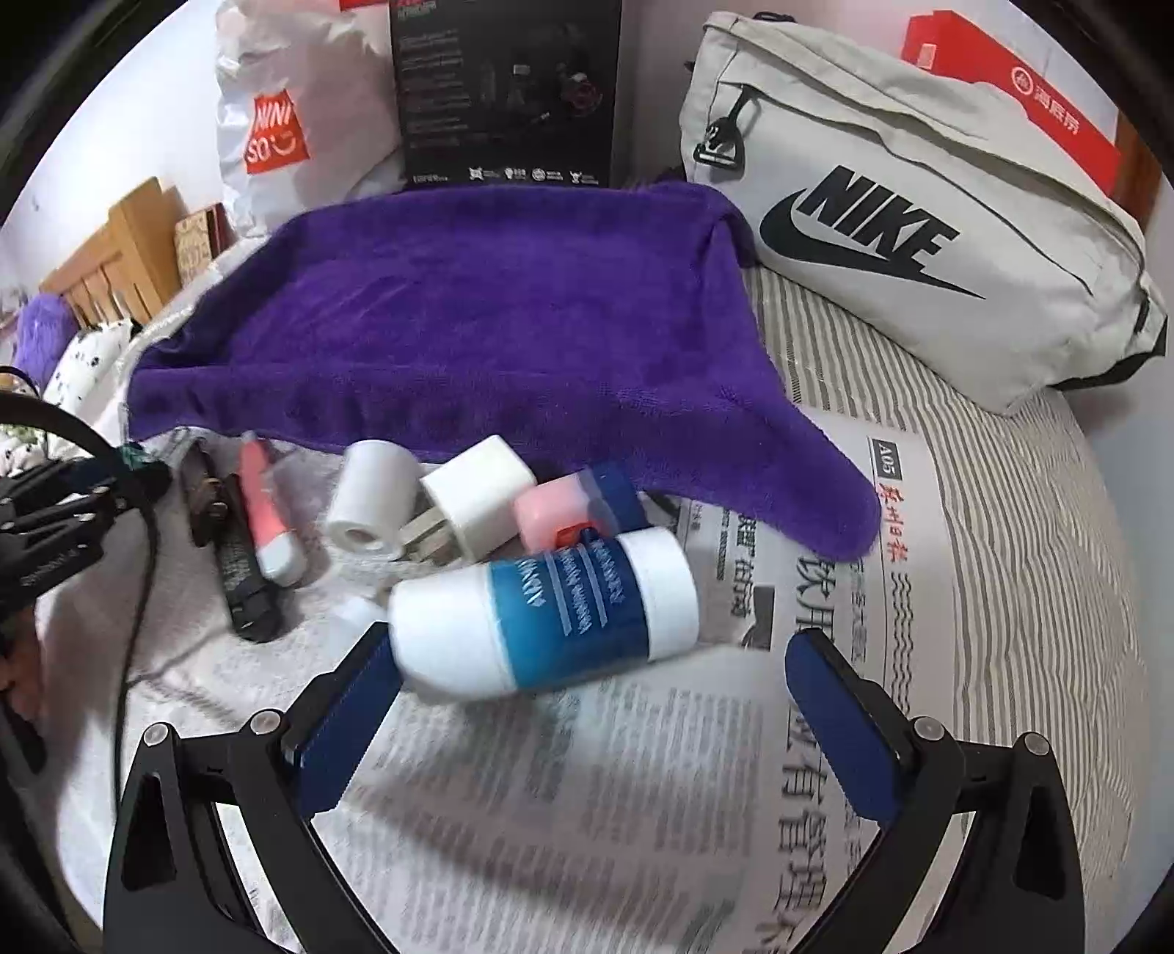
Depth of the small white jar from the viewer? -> 12.7 cm
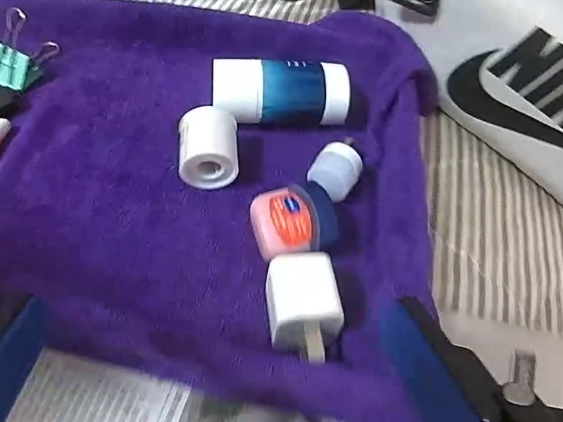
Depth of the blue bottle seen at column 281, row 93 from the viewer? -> 23.2 cm
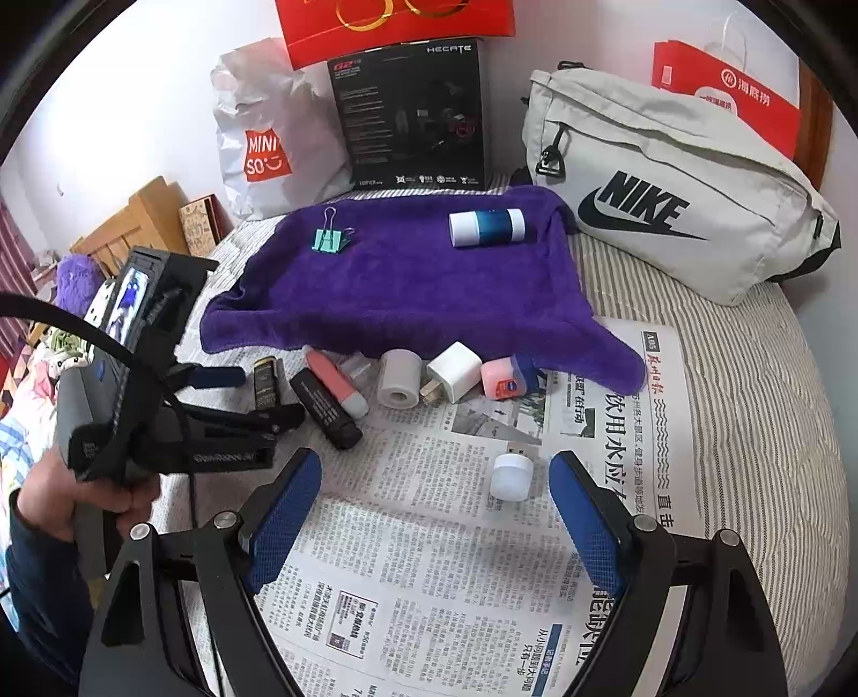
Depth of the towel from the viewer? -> 30.0 cm
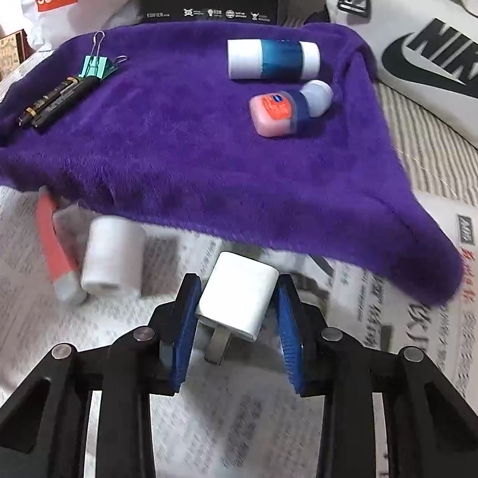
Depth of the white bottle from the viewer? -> 10.8 cm
